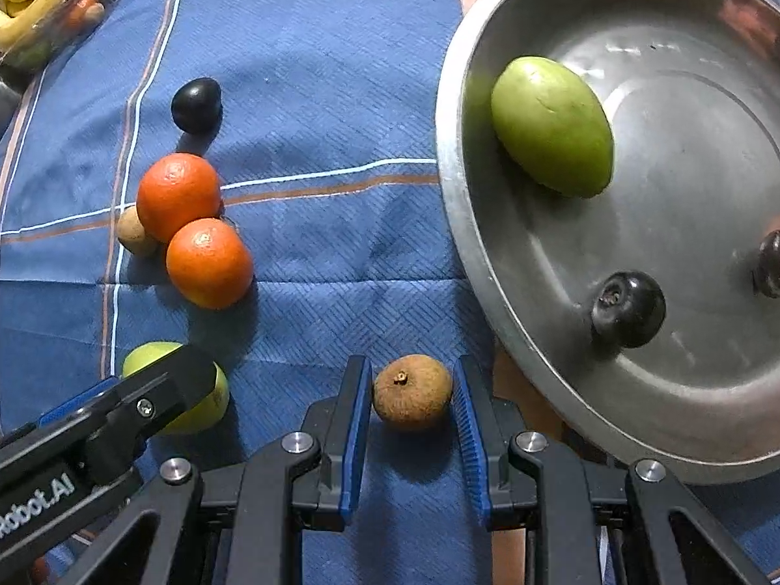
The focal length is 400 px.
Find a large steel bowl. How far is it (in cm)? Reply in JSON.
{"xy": [733, 122], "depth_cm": 13.0}
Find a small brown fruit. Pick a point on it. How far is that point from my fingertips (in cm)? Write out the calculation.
Where the fingertips would meet: pixel (411, 375), depth ≈ 12.9 cm
Small brown fruit: pixel (415, 386), depth ≈ 11.4 cm
Forward = object depth - fingertip depth = 11.4 - 12.9 = -1.5 cm
Right of the fingertips ≈ 0.1 cm
Down from the fingertips ≈ -0.1 cm
Straight-line distance = sqrt(forward^2 + right^2 + down^2) = sqrt((-1.5)^2 + 0.1^2 + (-0.1)^2) = 1.5 cm
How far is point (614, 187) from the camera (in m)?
0.137
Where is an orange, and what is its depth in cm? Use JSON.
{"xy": [208, 259], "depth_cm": 12.9}
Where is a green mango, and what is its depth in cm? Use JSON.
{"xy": [548, 118], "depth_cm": 11.1}
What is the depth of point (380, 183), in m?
0.149
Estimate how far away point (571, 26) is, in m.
0.143
